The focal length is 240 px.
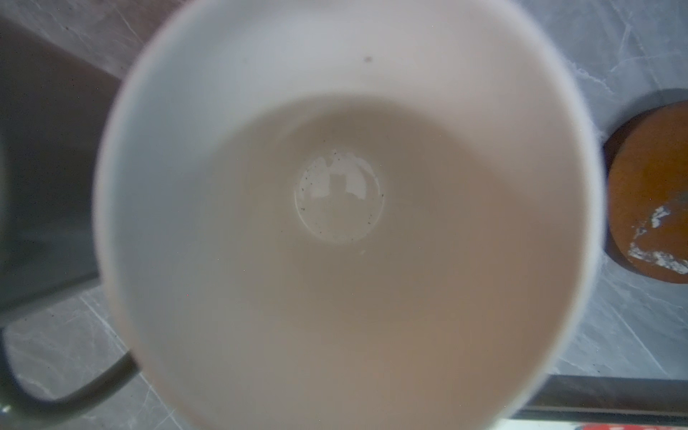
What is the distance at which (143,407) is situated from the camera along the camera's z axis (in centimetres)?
17.4

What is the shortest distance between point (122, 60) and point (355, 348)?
217 millimetres

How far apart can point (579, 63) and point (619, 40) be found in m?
0.029

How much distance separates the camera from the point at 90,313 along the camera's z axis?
17.0 centimetres

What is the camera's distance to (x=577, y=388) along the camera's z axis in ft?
0.564

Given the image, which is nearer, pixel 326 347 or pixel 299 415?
pixel 299 415

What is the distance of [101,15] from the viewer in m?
0.158

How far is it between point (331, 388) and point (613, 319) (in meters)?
0.224

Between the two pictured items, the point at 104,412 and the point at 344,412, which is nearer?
the point at 344,412

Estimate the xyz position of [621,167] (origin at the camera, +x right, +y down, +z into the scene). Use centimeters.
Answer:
(18.0, -2.6, 15.1)

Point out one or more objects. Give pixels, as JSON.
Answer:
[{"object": "blue cup", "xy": [335, 223]}]

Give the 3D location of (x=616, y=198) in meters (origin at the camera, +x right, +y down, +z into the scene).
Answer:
(0.179, -0.007, 0.153)

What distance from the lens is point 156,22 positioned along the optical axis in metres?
0.159

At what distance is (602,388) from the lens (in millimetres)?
172

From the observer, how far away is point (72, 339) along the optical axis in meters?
0.171

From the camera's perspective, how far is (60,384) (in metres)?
0.174

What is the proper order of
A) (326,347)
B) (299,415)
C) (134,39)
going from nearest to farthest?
1. (299,415)
2. (326,347)
3. (134,39)

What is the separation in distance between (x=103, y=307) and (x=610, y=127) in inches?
14.47
